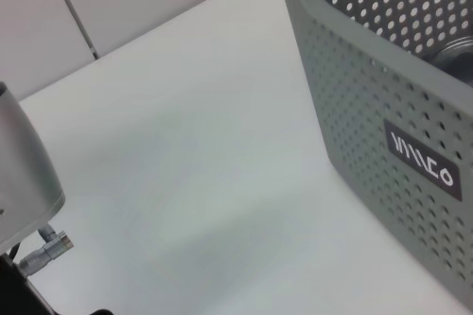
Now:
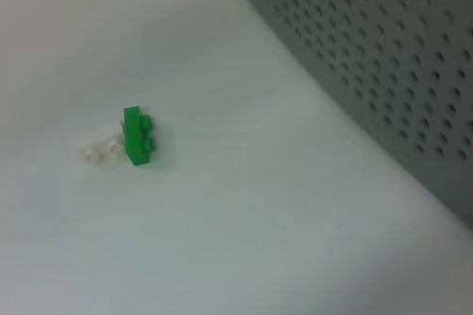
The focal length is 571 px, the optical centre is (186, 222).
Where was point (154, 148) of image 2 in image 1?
out of view
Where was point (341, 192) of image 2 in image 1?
out of view
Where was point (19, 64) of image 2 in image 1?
[162, 280]
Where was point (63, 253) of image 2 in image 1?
out of view
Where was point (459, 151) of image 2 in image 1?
out of view
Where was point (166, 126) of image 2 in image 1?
out of view
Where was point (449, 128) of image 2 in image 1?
out of view
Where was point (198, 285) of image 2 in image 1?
out of view
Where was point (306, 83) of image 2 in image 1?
[456, 309]
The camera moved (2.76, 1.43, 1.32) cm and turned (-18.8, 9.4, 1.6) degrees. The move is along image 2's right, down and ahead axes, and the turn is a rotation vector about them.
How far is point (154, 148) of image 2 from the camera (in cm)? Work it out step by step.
Match in image 1: out of view, so can't triangulate
Depth ≈ 34.2 cm
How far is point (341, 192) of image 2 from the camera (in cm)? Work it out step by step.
Match in image 1: out of view, so can't triangulate
Depth ≈ 29.9 cm
